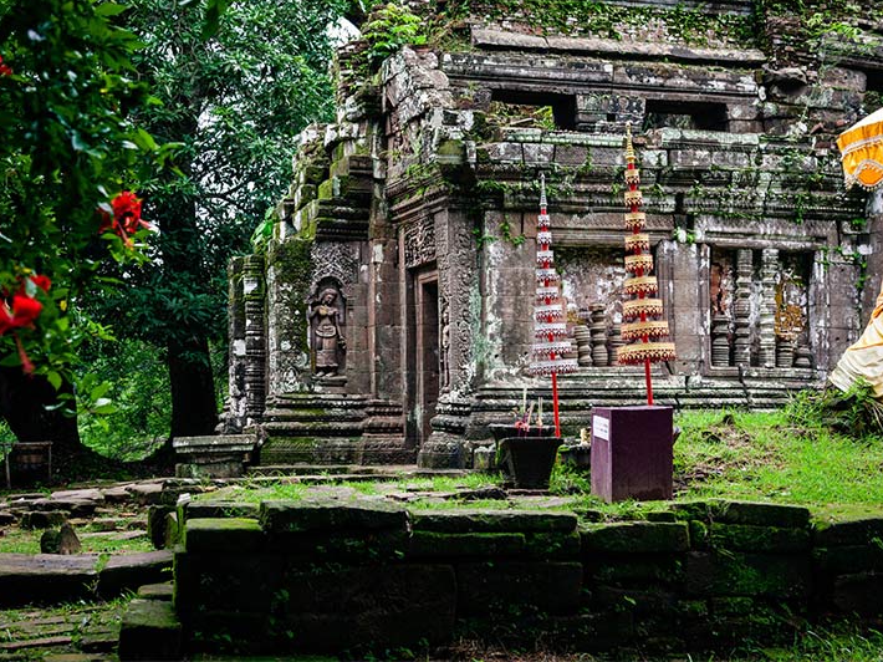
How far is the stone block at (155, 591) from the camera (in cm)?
715.4
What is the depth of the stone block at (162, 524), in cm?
968.8
